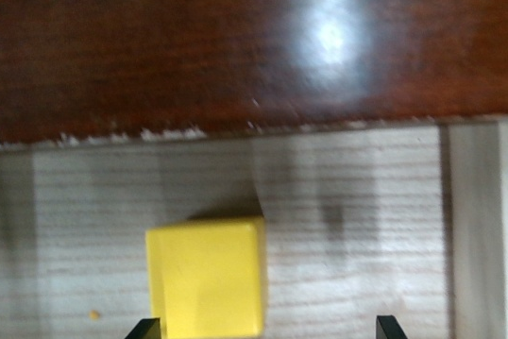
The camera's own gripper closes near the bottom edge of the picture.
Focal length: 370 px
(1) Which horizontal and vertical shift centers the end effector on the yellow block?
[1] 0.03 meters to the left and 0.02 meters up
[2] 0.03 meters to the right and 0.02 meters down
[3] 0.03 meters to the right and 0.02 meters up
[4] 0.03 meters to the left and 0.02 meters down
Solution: [1]
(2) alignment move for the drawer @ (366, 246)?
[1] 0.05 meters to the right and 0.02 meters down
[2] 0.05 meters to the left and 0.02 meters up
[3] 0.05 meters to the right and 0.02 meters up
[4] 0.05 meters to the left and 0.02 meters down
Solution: [3]
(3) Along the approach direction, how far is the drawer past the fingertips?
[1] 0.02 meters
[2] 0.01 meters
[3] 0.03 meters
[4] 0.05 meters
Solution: [4]
